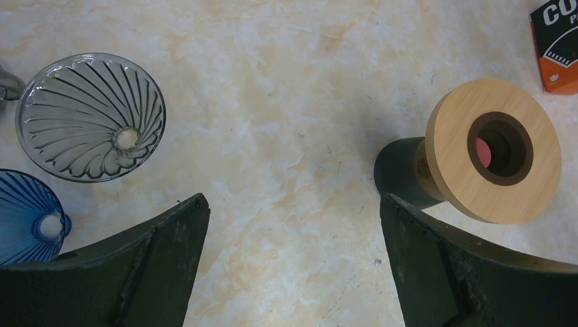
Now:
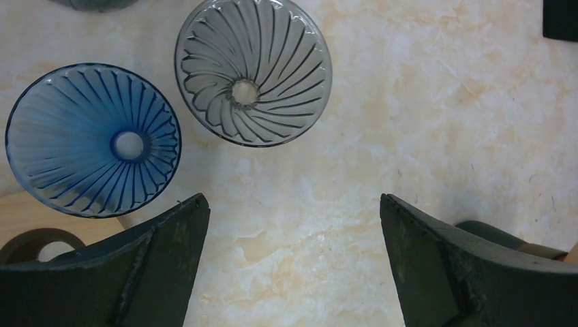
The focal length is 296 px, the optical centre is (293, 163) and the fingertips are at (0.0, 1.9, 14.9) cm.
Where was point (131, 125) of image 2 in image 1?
[43, 210]
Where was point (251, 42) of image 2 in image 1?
[101, 100]
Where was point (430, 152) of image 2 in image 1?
[321, 104]
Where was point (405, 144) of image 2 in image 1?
[294, 109]
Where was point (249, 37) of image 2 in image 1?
[95, 97]
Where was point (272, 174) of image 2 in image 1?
[185, 191]
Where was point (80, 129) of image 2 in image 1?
[4, 234]
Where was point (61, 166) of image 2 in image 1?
out of view
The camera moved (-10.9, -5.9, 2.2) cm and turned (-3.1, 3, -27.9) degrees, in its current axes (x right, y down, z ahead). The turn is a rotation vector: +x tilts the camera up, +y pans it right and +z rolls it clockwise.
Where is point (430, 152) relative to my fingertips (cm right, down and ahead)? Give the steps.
Match in image 1: (321, 104)
Lens distortion: small
With the camera's turn undone = (321, 104) rotated by (3.1, -3, 27.9) degrees = (335, 105)
Shift in x = 335 - 430 = -95 px
Pixels from centre = 335 - 293 = 42 px
Depth = (focal length * move right - pixels from centre * move ahead) / shift = (296 * (-10.9) - 42 * 2.2) / (-95) = (-3226.4 - 92.4) / (-95) = -3318.8 / (-95) = 34.9 cm
Right of the camera = (x - centre x) * depth / focal length = (430 - 293) * 34.9 / 296 = 16.2 cm
Down from the camera = (y - centre y) * depth / focal length = (152 - 163) * 34.9 / 296 = -1.3 cm
Offset = (right, down, depth) - fingertips = (16.2, -1.3, 34.9) - (0.0, 1.9, 14.9) = (16.2, -3.2, 20.0) cm
If I closed now, would that point be between the fingertips? no
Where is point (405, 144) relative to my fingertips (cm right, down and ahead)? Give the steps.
Match in image 1: (294, 109)
Lens distortion: small
With the camera's turn undone = (294, 109) rotated by (3.1, -3, 27.9) degrees = (308, 96)
Shift in x = 308 - 405 = -97 px
Pixels from centre = 308 - 293 = 15 px
Depth = (focal length * move right - pixels from centre * move ahead) / shift = (296 * (-10.9) - 15 * 2.2) / (-97) = (-3226.4 - 33) / (-97) = -3259.4 / (-97) = 33.6 cm
Right of the camera = (x - centre x) * depth / focal length = (405 - 293) * 33.6 / 296 = 12.7 cm
Down from the camera = (y - centre y) * depth / focal length = (144 - 163) * 33.6 / 296 = -2.2 cm
Offset = (right, down, depth) - fingertips = (12.7, -2.2, 33.6) - (0.0, 1.9, 14.9) = (12.7, -4.1, 18.7) cm
If I closed now, would that point be between the fingertips? no
